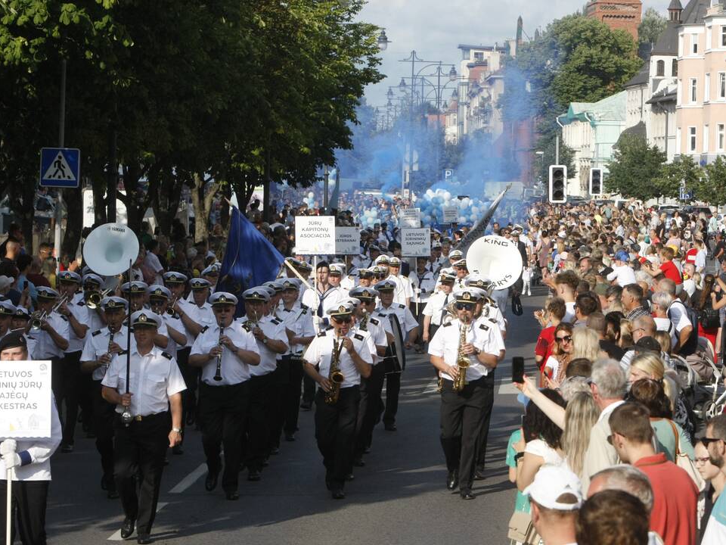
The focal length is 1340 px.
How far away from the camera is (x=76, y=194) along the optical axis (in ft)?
83.2

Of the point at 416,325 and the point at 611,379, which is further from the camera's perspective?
the point at 416,325

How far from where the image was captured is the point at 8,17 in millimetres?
18018

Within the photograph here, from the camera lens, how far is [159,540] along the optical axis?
10.2 meters

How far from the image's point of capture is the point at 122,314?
12051mm

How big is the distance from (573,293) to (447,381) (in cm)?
281

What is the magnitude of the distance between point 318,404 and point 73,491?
2.30 m

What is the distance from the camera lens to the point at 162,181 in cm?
3637

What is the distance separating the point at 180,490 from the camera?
12.1 metres

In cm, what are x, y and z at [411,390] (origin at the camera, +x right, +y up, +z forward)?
(67, -166, 1887)

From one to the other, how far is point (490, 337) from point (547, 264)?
25595 mm

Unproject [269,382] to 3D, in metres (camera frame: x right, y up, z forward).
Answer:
(-0.91, -1.07, 13.00)

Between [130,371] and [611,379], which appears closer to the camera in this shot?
[611,379]

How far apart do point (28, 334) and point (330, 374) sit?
3.21 metres

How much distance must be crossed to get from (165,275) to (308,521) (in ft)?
16.8

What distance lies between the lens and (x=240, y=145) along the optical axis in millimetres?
31574

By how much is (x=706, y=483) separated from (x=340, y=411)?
16.4ft

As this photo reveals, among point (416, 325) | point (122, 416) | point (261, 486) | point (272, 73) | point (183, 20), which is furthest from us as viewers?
point (272, 73)

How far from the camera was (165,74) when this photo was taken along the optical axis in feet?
74.8

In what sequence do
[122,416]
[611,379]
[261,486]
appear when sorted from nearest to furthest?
[611,379] < [122,416] < [261,486]

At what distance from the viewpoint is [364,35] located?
49.4m

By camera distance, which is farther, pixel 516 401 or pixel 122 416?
pixel 516 401

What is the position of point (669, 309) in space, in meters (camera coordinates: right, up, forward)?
(3.37, -0.40, 14.81)
